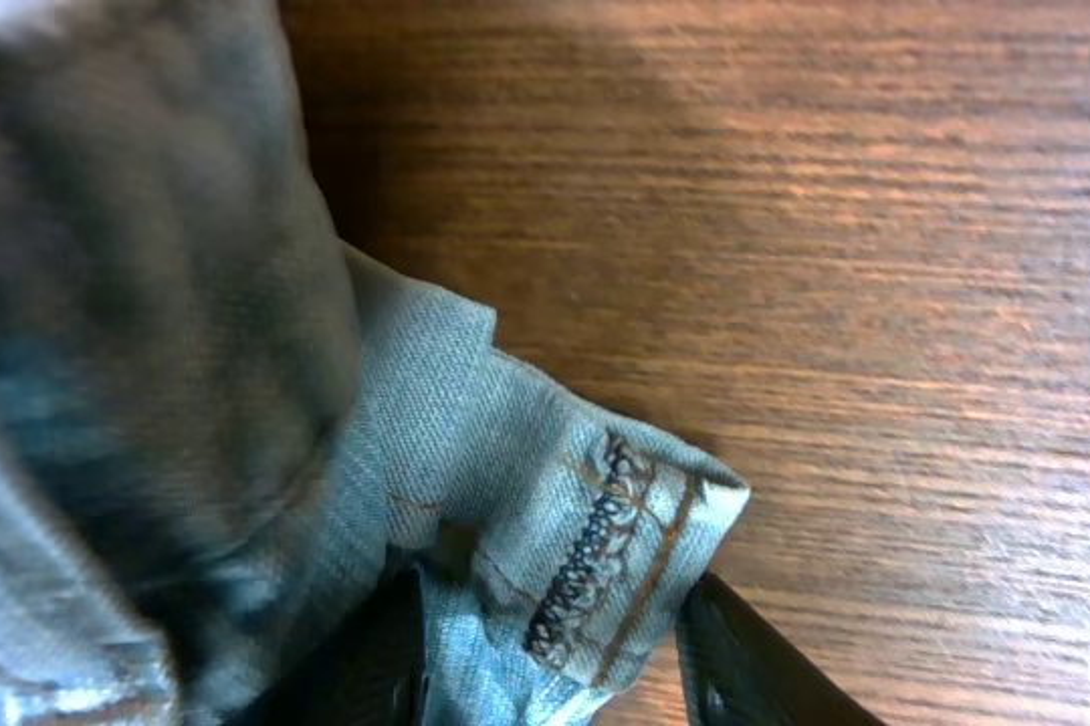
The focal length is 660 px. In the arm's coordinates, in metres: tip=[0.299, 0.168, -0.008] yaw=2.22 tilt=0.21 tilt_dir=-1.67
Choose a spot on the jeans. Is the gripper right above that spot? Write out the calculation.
Jeans: pixel (612, 535)
Going straight down, the gripper lands at: (564, 600)
Error right in the image ≈ 0.007 m
Error up in the image ≈ 0.011 m
Image right, in the arm's axes = (cos(yaw), sin(yaw)) = (cos(2.22), sin(2.22)) = (-0.605, 0.797)
Image up, in the arm's axes = (-sin(yaw), cos(yaw)) = (-0.797, -0.605)
Move = error right · image right + error up · image up = 0.007 · (-0.605, 0.797) + 0.011 · (-0.797, -0.605) = (-0.013, -0.001) m
Goal = tip + move = (0.299, 0.168) + (-0.013, -0.001) = (0.286, 0.167) m
Distance to move = √((-0.013)² + (-0.001)²) = 0.013 m
Lined up (within 0.02 m)? 0.013 < 0.02, so yes
